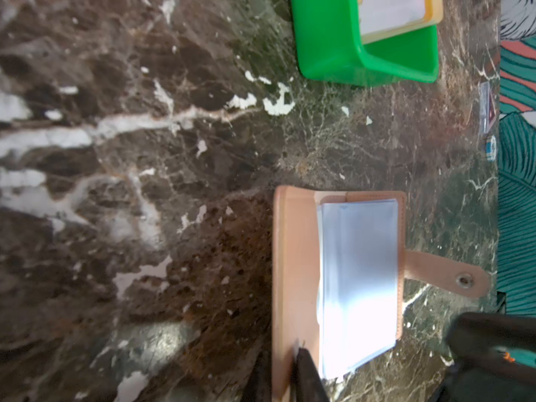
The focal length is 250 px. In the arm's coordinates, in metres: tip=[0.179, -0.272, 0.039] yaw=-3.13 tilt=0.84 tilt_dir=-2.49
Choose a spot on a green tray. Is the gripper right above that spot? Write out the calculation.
Green tray: at (335, 58)
Going straight down, the gripper lands at: (237, 338)
Gap right in the picture ≈ 0.032 m
Gap up in the picture ≈ 0.118 m
Picture right, in the arm's axes = (cos(yaw), sin(yaw)) = (cos(-3.13), sin(-3.13)) = (-1.000, -0.012)
Picture up, in the arm's axes = (-sin(yaw), cos(yaw)) = (0.012, -1.000)
Move = gap right · picture right + gap up · picture up = 0.032 · (-1.000, -0.012) + 0.118 · (0.012, -1.000) = (-0.031, -0.118) m
New position = tip + move = (0.179, -0.272) + (-0.031, -0.118) = (0.148, -0.390) m
Length of the move = √((-0.031)² + (-0.118)²) = 0.122 m
Lined up (within 0.02 m)? 0.122 ≥ 0.02, so no
